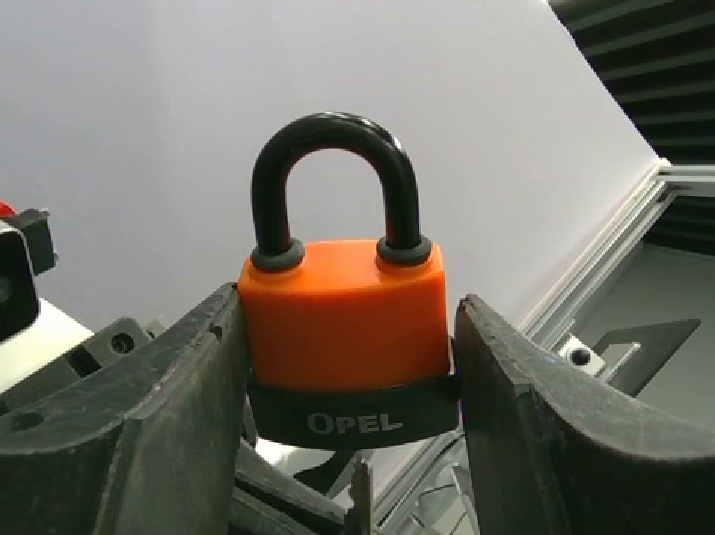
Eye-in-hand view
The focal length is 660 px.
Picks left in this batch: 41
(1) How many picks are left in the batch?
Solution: 41 picks
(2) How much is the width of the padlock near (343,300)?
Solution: Roughly 1.6in.
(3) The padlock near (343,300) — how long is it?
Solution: Roughly 2.6in.
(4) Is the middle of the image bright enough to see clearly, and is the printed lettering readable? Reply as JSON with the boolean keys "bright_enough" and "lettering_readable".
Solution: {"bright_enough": true, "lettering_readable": true}
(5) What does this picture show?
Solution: An orange and black padlock with a black shackle is held between two dark gripper fingers, with a pale panel and metal framing behind it.
